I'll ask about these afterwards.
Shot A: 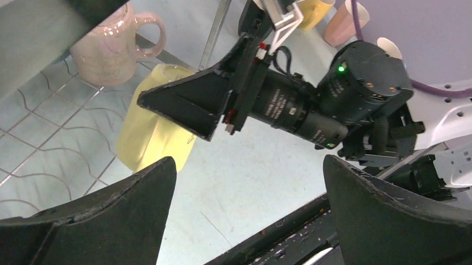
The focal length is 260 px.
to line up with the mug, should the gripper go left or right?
Left.
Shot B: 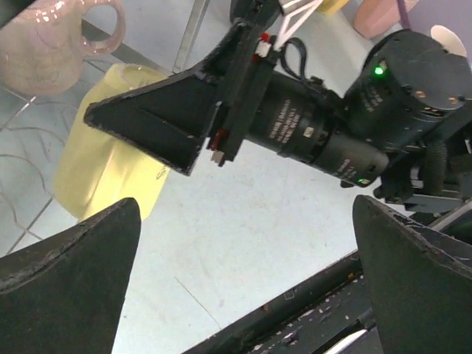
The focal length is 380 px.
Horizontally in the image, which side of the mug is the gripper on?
Right.
